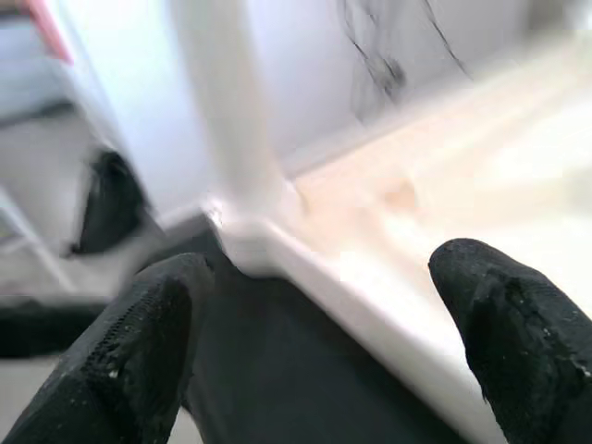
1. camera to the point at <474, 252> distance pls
~8.6 cm
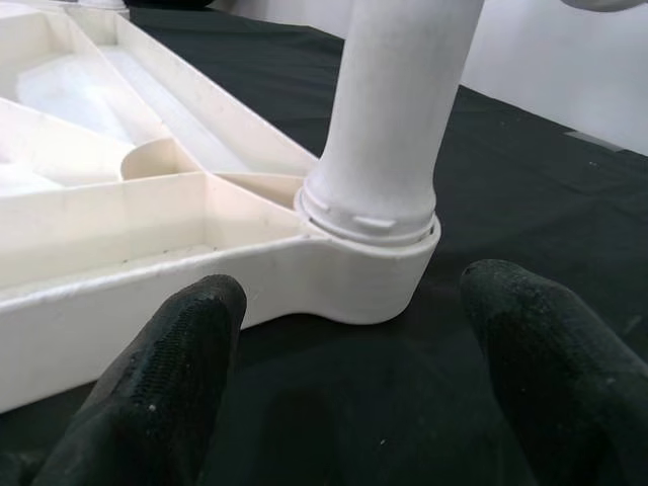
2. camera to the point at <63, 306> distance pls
~9.8 cm
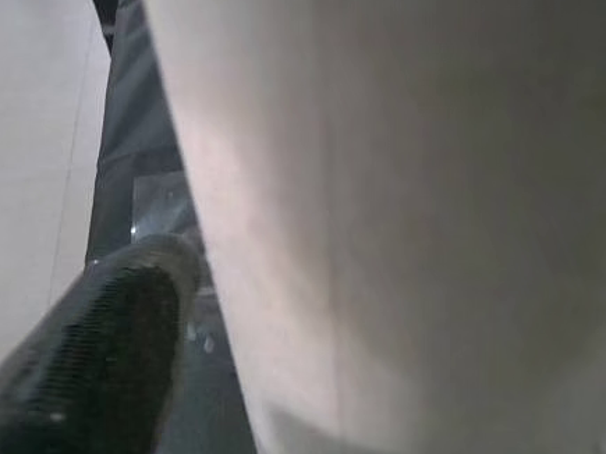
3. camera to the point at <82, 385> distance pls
~6.7 cm
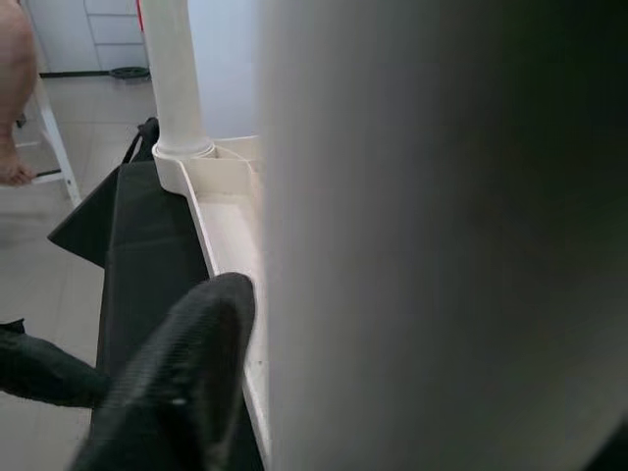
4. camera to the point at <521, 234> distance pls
~7.4 cm
